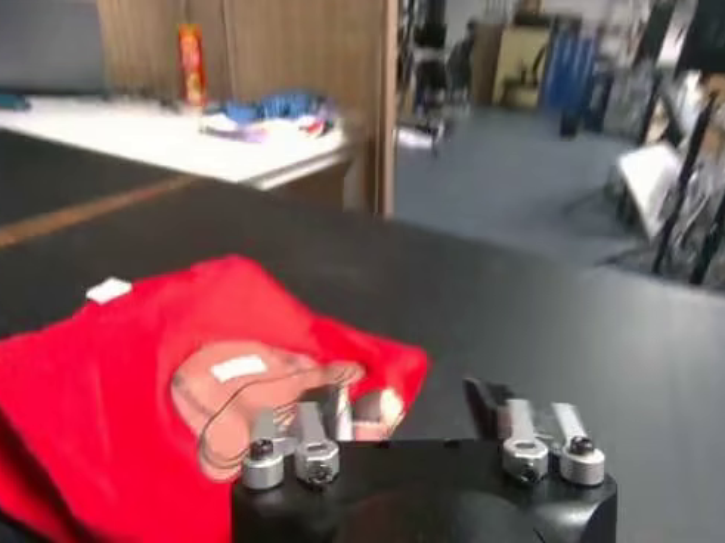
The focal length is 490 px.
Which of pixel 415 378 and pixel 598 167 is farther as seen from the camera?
pixel 598 167

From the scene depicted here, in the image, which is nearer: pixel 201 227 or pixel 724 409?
pixel 724 409

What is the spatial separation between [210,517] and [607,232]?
234.7 centimetres

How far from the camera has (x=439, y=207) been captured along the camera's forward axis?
2.45 meters

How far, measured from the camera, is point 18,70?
4.288 feet

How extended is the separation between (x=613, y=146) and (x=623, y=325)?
346.4cm

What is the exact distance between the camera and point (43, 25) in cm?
133.0

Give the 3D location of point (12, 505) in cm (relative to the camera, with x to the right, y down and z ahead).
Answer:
(-16.1, 10.8, 22.7)

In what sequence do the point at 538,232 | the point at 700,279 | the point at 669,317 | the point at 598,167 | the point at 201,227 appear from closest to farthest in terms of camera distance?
1. the point at 669,317
2. the point at 201,227
3. the point at 700,279
4. the point at 538,232
5. the point at 598,167

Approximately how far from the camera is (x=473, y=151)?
3213 mm

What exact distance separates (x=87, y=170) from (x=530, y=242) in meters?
1.86

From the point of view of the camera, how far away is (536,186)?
267.8 centimetres

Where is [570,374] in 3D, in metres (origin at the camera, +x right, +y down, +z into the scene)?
(0.135, 0.067, 0.309)

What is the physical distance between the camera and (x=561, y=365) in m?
0.32

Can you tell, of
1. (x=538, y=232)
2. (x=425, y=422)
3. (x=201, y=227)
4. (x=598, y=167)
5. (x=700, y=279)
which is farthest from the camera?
(x=598, y=167)

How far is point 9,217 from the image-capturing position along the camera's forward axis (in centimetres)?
49.3

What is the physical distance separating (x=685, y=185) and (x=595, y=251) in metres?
0.42

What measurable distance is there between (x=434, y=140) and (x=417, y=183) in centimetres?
79.5

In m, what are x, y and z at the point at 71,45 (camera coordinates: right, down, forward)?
(-0.794, -0.619, 1.365)

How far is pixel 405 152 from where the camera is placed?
318.9 centimetres

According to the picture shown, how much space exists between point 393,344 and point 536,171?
2.84 m

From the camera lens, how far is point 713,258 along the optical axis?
1962 millimetres

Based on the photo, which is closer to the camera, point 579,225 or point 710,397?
point 710,397
